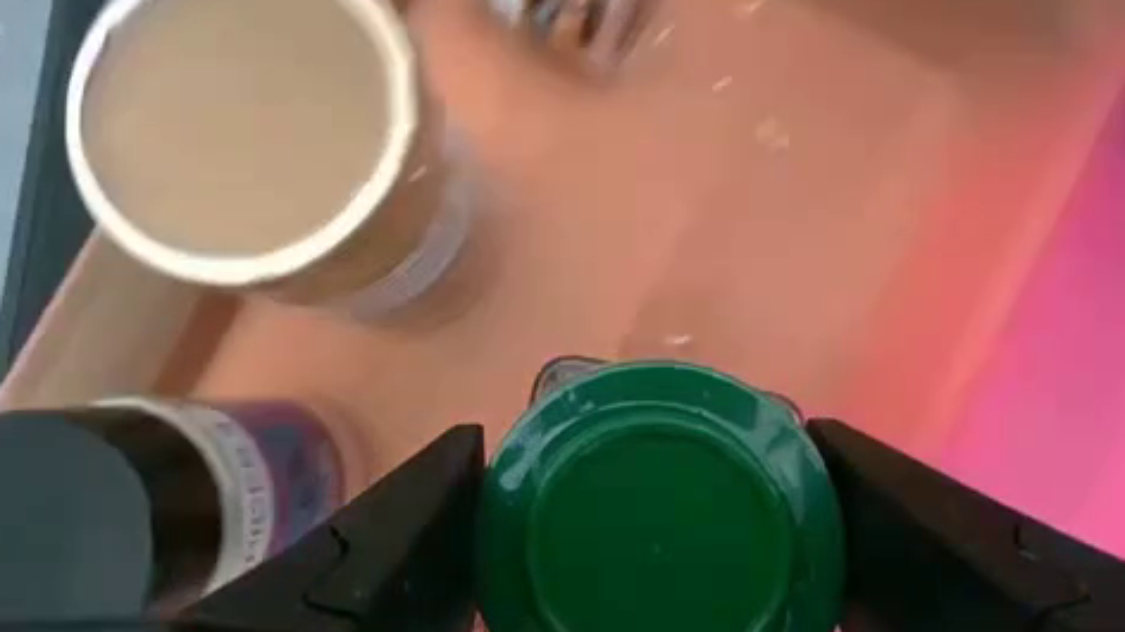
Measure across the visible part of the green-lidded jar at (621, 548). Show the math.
Real span ~ 4.1 cm
Opposite edges: (477, 548), (844, 548)
Apparent span = 844 - 477 = 367 px
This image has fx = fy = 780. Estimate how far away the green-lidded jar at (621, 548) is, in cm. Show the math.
Distance from the camera = focal length * real span / apparent span = 780 * 4.1 / 367 = 8.7 cm
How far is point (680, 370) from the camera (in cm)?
8.8
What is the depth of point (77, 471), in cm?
11.7
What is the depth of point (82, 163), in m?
0.120
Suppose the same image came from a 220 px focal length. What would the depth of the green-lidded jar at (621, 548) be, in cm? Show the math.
Distance from the camera = focal length * real span / apparent span = 220 * 4.1 / 367 = 2.5 cm
